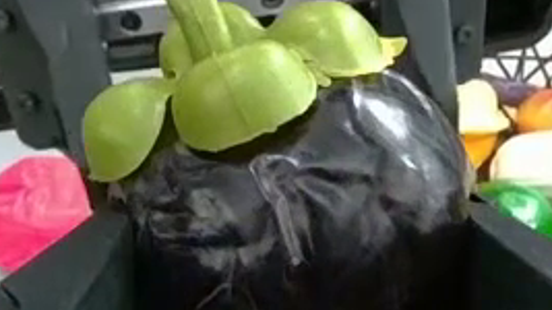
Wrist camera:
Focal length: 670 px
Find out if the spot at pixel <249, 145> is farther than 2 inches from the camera Yes
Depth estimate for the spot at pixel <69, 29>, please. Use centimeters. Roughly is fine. 15 centimeters
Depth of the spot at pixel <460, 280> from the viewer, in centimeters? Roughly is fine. 10 centimeters
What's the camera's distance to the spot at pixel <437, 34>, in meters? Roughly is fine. 0.14 meters
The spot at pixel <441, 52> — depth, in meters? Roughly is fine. 0.14 meters
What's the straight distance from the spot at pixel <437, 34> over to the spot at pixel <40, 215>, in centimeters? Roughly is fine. 29 centimeters
